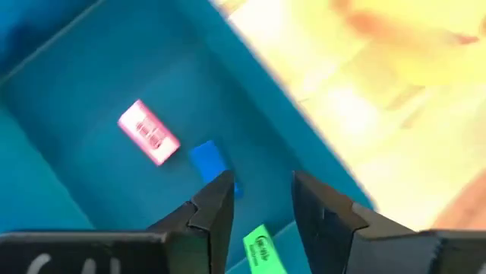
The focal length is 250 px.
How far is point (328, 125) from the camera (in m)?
0.194
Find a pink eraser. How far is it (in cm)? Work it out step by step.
Pixel: (139, 122)
Edge pixels: (127, 110), (169, 155)
Apparent size = √((169 − 127)² + (155 − 110)²) = 62 px
True size ≈ 4.8 cm
Distance = focal length × true size ÷ apparent size = 250 × 4.8 ÷ 62 = 19.4 cm
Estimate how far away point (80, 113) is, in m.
0.199
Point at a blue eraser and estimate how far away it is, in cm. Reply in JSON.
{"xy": [206, 158], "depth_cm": 18.9}
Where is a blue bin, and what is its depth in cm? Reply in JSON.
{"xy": [153, 50], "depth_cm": 19.7}
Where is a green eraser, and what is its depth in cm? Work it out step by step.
Pixel: (262, 255)
Edge pixels: (248, 260), (274, 248)
Apparent size = √((274 − 248)² + (260 − 248)²) = 29 px
True size ≈ 2.1 cm
Distance = focal length × true size ÷ apparent size = 250 × 2.1 ÷ 29 = 18.1 cm
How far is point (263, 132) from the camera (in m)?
0.195
